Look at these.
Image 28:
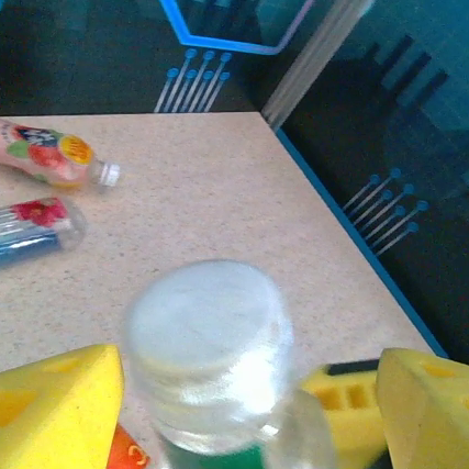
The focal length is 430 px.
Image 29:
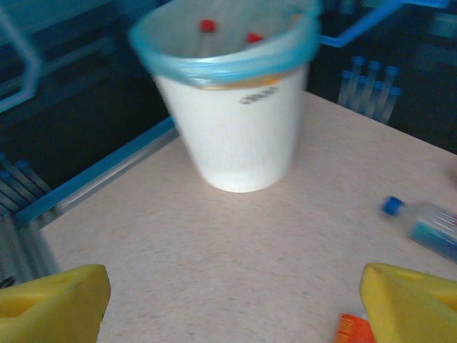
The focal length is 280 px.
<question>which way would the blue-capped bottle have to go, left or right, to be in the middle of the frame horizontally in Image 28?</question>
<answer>right</answer>
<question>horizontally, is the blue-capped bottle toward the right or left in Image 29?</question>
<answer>right</answer>
